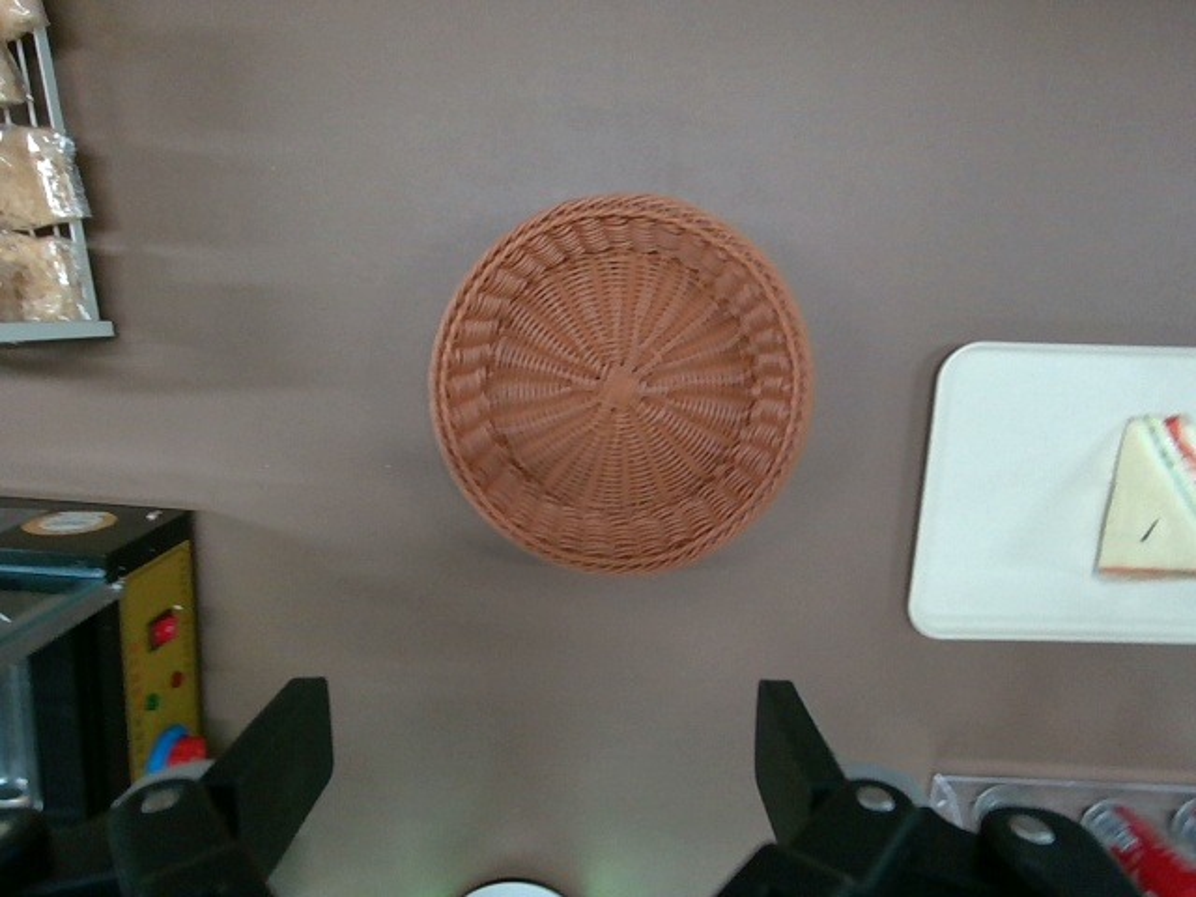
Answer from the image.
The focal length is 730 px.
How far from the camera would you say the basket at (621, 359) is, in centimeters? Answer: Roughly 59.2 centimeters.
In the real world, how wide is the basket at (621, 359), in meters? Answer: About 0.290 meters, judging by the image.
